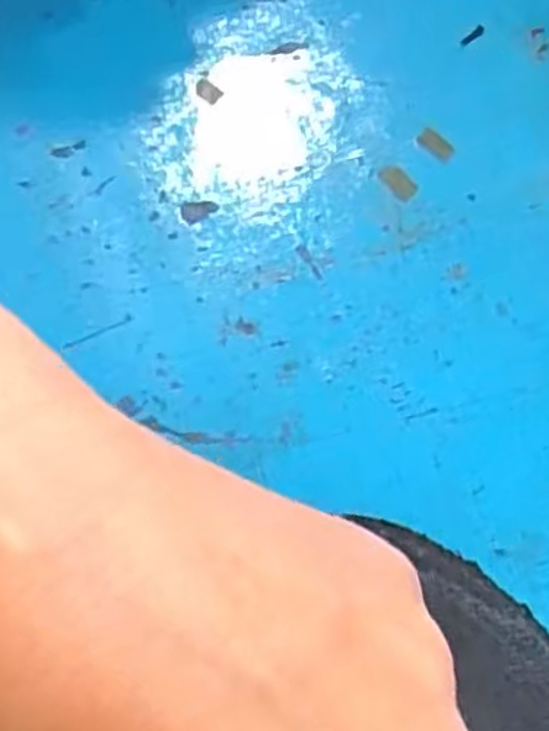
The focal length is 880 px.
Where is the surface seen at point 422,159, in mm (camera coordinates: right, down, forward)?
(50, -69, 290)

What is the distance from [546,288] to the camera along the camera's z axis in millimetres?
260

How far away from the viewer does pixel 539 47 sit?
0.312m

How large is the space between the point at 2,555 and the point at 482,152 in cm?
23.5

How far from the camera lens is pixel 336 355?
10.07 inches

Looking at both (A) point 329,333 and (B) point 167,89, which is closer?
(A) point 329,333

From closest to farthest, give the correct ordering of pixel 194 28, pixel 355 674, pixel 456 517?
pixel 355 674
pixel 456 517
pixel 194 28

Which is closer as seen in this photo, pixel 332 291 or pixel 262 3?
pixel 332 291

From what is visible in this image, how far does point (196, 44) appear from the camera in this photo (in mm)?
322

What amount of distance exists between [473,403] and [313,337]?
50 millimetres

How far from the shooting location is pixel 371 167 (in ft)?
0.948

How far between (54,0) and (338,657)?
0.300 m

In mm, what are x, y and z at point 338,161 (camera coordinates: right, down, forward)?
(21, -68, 290)

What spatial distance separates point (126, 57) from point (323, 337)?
14.0cm

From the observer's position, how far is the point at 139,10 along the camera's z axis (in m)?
0.333

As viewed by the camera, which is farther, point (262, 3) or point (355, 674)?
point (262, 3)

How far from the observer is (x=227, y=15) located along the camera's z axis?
1.080ft

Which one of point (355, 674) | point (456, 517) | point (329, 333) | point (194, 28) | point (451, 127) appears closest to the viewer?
point (355, 674)

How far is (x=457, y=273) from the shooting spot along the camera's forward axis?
267 millimetres

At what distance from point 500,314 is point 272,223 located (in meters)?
0.077

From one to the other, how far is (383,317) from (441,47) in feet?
0.387

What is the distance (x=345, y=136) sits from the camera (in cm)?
29.5

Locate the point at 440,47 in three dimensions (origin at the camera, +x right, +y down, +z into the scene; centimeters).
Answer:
(6.1, -11.7, 31.2)
